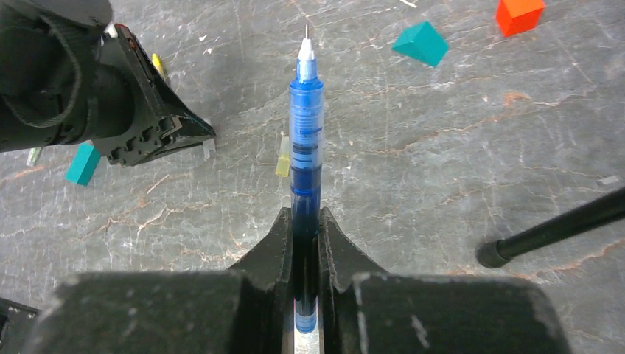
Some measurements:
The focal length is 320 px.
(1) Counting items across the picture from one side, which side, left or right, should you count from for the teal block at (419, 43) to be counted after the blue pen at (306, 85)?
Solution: Left.
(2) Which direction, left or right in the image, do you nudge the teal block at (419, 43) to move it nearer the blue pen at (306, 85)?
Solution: Left.
